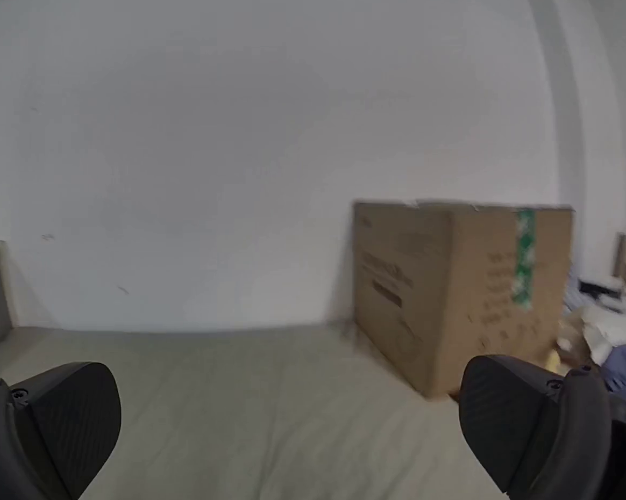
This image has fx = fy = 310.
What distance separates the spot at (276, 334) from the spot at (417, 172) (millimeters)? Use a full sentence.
The distance from the spot at (276, 334) to the spot at (417, 172) is 897 mm.

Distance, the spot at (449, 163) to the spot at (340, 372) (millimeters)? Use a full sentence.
The actual distance between the spot at (449, 163) and the spot at (340, 372) is close to 1028 mm.

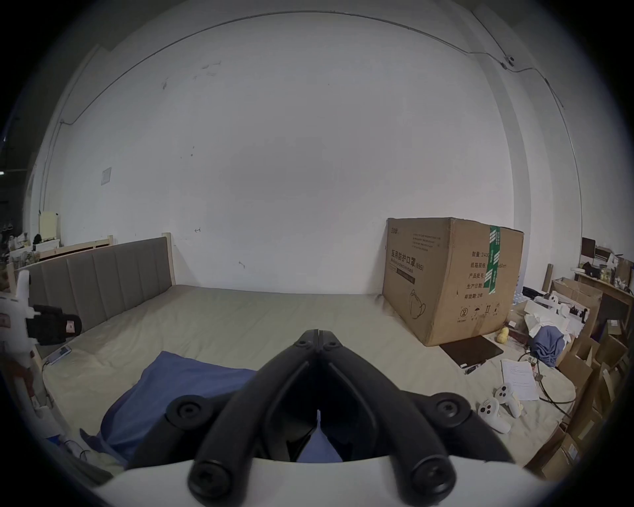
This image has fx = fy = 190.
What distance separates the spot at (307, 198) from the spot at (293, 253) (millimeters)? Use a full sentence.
The distance from the spot at (307, 198) to the spot at (293, 253) is 345 mm.

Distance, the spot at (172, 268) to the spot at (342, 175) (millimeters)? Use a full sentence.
The actual distance between the spot at (172, 268) and the spot at (342, 175) is close to 1379 mm.

